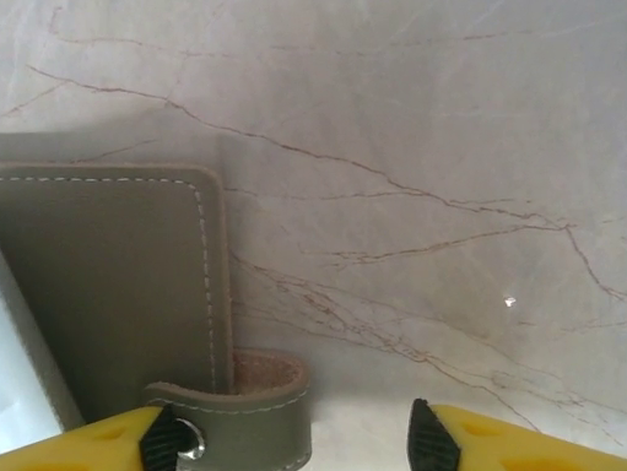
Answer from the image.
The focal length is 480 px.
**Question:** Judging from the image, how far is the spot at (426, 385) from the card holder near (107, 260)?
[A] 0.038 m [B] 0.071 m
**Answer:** B

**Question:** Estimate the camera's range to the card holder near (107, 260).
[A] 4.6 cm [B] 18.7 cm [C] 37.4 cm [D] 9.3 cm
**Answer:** D

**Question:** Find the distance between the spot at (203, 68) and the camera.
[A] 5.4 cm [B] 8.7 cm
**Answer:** B

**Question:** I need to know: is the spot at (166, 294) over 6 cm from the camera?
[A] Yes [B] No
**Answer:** A

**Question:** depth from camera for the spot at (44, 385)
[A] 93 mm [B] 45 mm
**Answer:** A

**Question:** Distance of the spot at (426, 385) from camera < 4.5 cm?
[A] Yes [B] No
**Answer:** B

